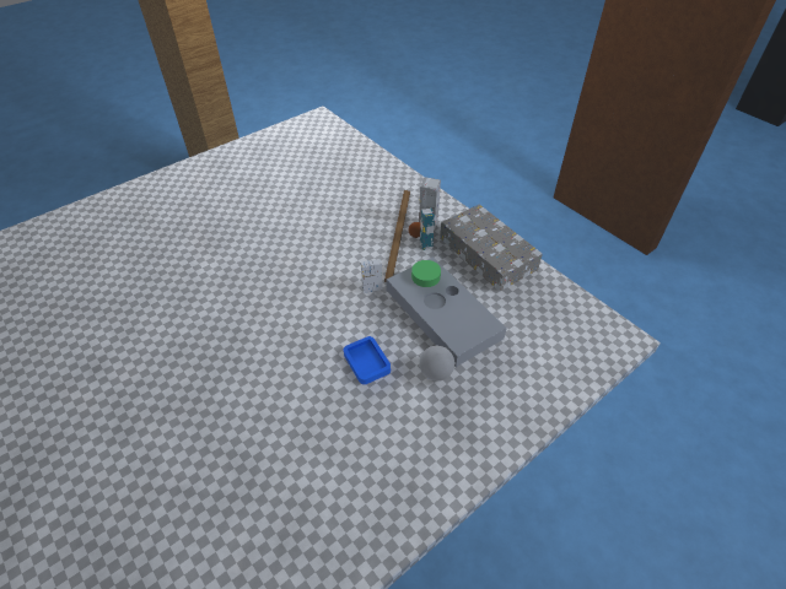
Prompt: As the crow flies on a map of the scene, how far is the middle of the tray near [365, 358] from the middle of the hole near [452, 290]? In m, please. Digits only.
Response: 0.201

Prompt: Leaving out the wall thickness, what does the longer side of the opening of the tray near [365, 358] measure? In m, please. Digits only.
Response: 0.063

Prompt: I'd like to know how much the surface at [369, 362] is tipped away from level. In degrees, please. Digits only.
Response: 0

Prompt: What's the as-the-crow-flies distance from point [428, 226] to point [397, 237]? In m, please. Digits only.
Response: 0.084

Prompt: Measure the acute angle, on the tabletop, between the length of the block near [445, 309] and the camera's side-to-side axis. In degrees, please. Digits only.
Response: 56

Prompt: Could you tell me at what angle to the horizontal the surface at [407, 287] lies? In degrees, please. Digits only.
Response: 1

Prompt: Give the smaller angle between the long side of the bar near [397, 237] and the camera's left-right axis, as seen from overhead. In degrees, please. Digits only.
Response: 82

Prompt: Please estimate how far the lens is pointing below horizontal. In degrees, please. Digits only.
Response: 48

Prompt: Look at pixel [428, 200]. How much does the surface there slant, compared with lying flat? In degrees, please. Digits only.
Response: 90

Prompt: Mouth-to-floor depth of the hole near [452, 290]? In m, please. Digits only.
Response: 0.012

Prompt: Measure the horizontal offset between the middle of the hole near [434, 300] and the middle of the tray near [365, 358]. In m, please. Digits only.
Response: 0.160

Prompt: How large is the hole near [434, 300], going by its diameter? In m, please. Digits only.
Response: 0.039

